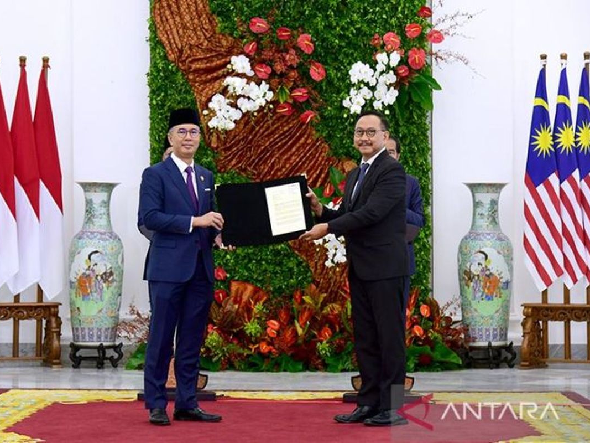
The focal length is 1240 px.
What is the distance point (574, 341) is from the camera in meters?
10.6

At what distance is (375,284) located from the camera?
651 cm

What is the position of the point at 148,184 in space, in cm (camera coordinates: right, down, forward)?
(-79, -20, 665)

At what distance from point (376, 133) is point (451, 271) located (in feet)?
14.0

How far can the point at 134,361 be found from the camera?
32.8 feet

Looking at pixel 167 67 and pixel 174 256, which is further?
pixel 167 67

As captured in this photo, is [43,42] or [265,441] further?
[43,42]

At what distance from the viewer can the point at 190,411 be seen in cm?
671

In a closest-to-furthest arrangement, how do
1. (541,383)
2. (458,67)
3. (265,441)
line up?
(265,441) → (541,383) → (458,67)

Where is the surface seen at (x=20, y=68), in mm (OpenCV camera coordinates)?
(-2301, -1278, 10382)

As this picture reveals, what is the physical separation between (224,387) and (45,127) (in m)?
2.98

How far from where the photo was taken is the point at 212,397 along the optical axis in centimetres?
772

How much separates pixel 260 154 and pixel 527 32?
2556 millimetres

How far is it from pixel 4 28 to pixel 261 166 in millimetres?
2562

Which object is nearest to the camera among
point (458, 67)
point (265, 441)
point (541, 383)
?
point (265, 441)

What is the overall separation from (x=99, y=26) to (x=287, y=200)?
4597 mm

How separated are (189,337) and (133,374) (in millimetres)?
3073

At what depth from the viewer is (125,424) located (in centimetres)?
661

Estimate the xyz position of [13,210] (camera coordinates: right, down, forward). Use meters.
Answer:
(-2.30, -0.09, 10.12)

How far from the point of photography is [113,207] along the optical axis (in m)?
10.7

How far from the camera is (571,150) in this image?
1020 cm

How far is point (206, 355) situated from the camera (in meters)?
9.92
